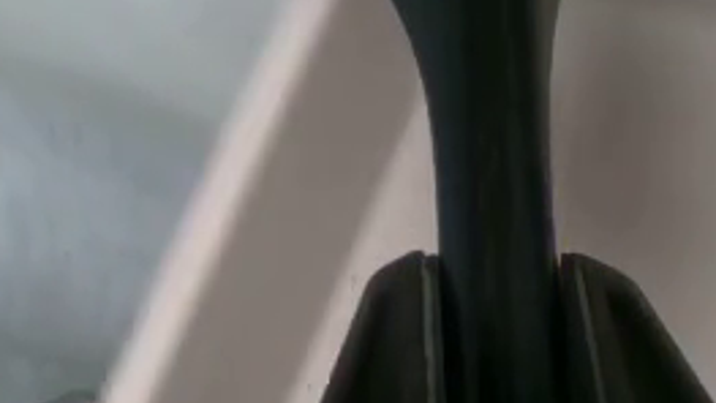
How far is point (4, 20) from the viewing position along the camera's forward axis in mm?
604

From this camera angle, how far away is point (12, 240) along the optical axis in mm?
1049

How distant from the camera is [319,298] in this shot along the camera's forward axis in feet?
1.495

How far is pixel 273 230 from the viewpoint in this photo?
39.0cm

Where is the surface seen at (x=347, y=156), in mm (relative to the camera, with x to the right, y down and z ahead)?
(-4, -20, 426)

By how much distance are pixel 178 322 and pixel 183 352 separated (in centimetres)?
1.4

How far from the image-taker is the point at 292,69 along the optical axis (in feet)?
1.204

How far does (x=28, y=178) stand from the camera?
1062 mm

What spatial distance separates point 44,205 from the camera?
1.049 metres

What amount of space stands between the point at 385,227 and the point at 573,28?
0.514 feet

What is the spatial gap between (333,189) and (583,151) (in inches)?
5.79

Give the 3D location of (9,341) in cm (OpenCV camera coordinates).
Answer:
(-39.1, 16.0, 102.0)

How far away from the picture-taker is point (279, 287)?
40.8 centimetres

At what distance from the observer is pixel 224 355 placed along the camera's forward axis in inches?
15.07

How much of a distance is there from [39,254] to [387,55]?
73.4 centimetres

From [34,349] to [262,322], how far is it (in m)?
0.691

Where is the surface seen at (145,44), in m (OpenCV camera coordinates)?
(-0.118, -0.087, 0.524)
